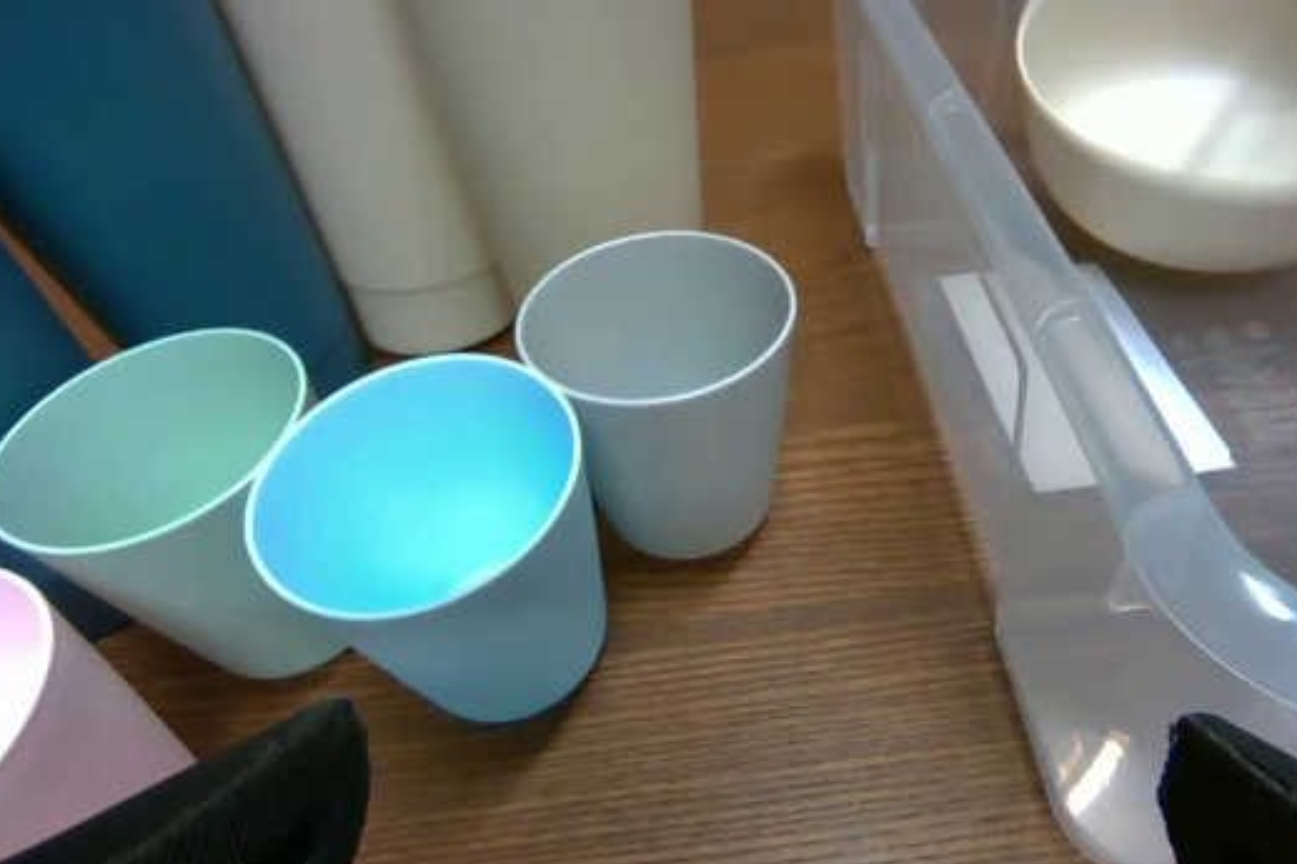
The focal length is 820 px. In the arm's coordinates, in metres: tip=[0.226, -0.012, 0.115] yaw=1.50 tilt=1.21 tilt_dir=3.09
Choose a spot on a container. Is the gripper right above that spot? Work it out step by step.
Container: pixel (71, 742)
Going straight down, the gripper lands: below the image
Error right in the image ~ -0.139 m
Error up in the image ~ 0.025 m
Image right, in the arm's axes = (cos(yaw), sin(yaw)) = (cos(1.50), sin(1.50)) = (0.071, 0.997)
Image up, in the arm's axes = (-sin(yaw), cos(yaw)) = (-0.997, 0.071)
Move = error right * image right + error up * image up = -0.139 * (0.071, 0.997) + 0.025 * (-0.997, 0.071) = (-0.035, -0.137) m
Goal = tip + move = (0.226, -0.012) + (-0.035, -0.137) = (0.191, -0.149) m
Distance to move = sqrt((-0.035)**2 + (-0.137)**2) = 0.141 m
Lined up (within 0.02 m)? 0.141 >= 0.02, so no
